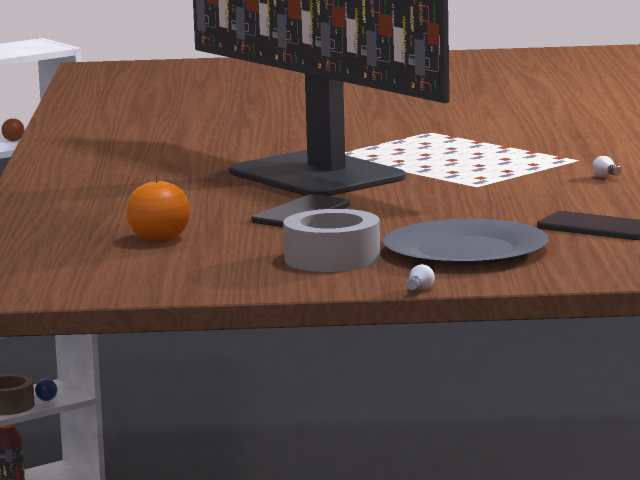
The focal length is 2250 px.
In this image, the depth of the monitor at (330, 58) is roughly 3.06 metres.
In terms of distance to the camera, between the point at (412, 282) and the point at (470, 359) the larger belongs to the point at (470, 359).
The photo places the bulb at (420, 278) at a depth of 2.55 metres.
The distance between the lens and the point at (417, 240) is 2.76 metres.
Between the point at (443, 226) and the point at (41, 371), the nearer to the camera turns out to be the point at (443, 226).
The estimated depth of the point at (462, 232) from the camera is 2.79 metres.
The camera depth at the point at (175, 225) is 2.79 metres.
